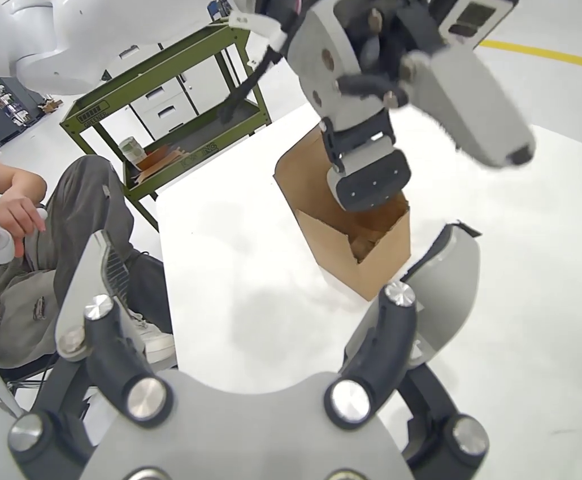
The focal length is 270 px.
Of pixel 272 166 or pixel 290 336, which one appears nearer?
pixel 290 336

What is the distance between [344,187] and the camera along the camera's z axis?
20.5 centimetres

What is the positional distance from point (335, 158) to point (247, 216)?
0.979ft

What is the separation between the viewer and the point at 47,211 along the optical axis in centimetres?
55.1

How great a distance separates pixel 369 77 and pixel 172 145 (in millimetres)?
1088

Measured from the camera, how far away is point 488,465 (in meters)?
0.220

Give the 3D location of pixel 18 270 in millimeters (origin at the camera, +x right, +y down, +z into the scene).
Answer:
(-655, 80, 560)

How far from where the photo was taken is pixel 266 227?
0.439 meters

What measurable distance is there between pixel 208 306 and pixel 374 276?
0.759ft

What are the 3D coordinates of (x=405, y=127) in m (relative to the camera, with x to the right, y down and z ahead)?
(0.198, -0.193, 0.470)

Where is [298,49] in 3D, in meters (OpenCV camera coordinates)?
(0.004, -0.100, 0.134)

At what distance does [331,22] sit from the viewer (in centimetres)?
10.8

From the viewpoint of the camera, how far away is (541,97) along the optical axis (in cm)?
125.7

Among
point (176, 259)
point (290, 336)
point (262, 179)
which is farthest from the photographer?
point (262, 179)

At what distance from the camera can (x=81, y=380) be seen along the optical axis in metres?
0.072

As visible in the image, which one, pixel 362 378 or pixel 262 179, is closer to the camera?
pixel 362 378

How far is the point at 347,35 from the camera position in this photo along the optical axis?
0.393 ft

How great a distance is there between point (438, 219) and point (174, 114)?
1.661 metres

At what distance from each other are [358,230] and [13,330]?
761 millimetres

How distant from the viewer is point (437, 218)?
0.358 metres

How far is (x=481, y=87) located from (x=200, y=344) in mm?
377

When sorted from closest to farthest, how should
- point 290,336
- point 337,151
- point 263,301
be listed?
point 337,151 → point 290,336 → point 263,301
